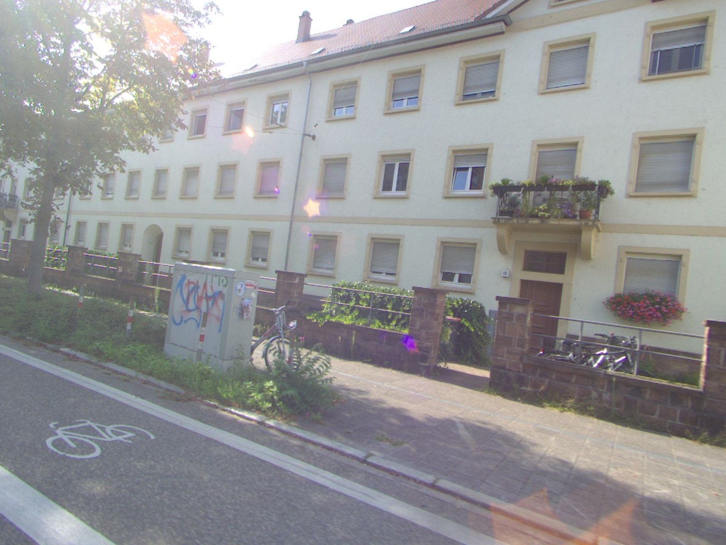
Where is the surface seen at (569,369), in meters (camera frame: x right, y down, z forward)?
(3.27, 1.49, 7.25)

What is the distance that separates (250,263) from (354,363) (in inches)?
481

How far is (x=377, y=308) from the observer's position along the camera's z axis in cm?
988

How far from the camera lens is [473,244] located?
14.6 metres

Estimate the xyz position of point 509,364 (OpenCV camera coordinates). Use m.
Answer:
(2.51, 1.52, 7.80)

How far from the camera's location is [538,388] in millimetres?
7448

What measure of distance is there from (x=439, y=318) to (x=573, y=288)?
611 centimetres

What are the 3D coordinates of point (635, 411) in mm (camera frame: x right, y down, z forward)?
(4027, 1985, 6768)

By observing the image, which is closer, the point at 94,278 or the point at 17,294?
the point at 17,294

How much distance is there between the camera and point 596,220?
12738mm

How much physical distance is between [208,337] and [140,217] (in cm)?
2138

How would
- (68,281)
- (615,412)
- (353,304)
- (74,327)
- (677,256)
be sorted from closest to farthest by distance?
(615,412) → (74,327) → (353,304) → (677,256) → (68,281)

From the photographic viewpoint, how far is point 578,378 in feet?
23.7

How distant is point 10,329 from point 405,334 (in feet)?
23.3

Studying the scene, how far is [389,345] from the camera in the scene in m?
8.98

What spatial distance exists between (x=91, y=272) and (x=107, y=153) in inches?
396

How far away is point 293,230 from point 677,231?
12.8 m

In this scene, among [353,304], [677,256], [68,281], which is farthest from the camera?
[68,281]

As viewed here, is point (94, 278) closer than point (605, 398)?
No

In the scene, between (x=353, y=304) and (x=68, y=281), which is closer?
(x=353, y=304)

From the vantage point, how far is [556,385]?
24.1ft

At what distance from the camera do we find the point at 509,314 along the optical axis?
7.89 meters

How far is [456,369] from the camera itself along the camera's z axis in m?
10.1
